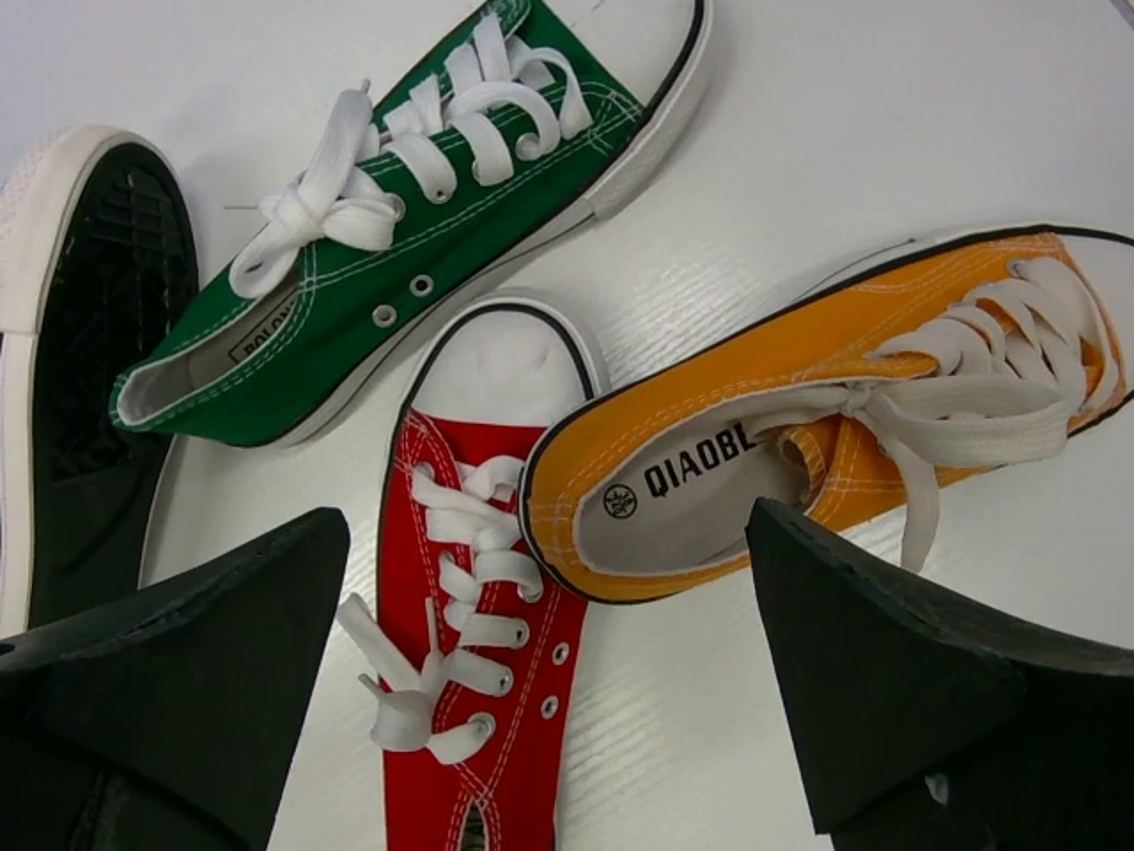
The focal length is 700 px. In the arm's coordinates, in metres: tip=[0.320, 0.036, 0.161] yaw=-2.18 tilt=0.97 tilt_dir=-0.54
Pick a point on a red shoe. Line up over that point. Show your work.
Red shoe: pixel (470, 648)
Spot straight below the gripper: (562, 516)
Gap right in the image: about -0.036 m
Gap up in the image: about -0.042 m
Image right, in the arm's axes = (cos(yaw), sin(yaw)) = (cos(-2.18), sin(-2.18)) = (-0.572, -0.820)
Image up, in the arm's axes = (-sin(yaw), cos(yaw)) = (0.820, -0.572)
Move = gap right * image right + gap up * image up = -0.036 * (-0.572, -0.820) + (-0.042) * (0.820, -0.572) = (-0.014, 0.054) m
Target = tip + move = (0.320, 0.036) + (-0.014, 0.054) = (0.306, 0.090) m
Distance to move = sqrt((-0.014)^2 + 0.054^2) = 0.056 m
Already lined up (within 0.02 m)? 0.056 >= 0.02, so no
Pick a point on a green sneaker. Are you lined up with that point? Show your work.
Green sneaker: pixel (541, 114)
Spot straight below the gripper: (562, 516)
Gap right in the image: about -0.010 m
Gap up in the image: about 0.126 m
Image right, in the arm's axes = (cos(yaw), sin(yaw)) = (cos(-2.18), sin(-2.18)) = (-0.572, -0.820)
Image up, in the arm's axes = (-sin(yaw), cos(yaw)) = (0.820, -0.572)
Move = gap right * image right + gap up * image up = -0.010 * (-0.572, -0.820) + 0.126 * (0.820, -0.572) = (0.109, -0.064) m
Target = tip + move = (0.320, 0.036) + (0.109, -0.064) = (0.429, -0.028) m
Distance to move = sqrt(0.109^2 + (-0.064)^2) = 0.126 m
Lined up (within 0.02 m)? 0.126 >= 0.02, so no
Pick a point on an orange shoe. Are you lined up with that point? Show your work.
Orange shoe: pixel (950, 362)
Spot straight below the gripper: (562, 516)
Gap right in the image: about 0.106 m
Gap up in the image: about 0.041 m
Image right, in the arm's axes = (cos(yaw), sin(yaw)) = (cos(-2.18), sin(-2.18)) = (-0.572, -0.820)
Image up, in the arm's axes = (-sin(yaw), cos(yaw)) = (0.820, -0.572)
Move = gap right * image right + gap up * image up = 0.106 * (-0.572, -0.820) + 0.041 * (0.820, -0.572) = (-0.027, -0.110) m
Target = tip + move = (0.320, 0.036) + (-0.027, -0.110) = (0.293, -0.074) m
Distance to move = sqrt((-0.027)^2 + (-0.110)^2) = 0.113 m
Lined up (within 0.02 m)? 0.113 >= 0.02, so no
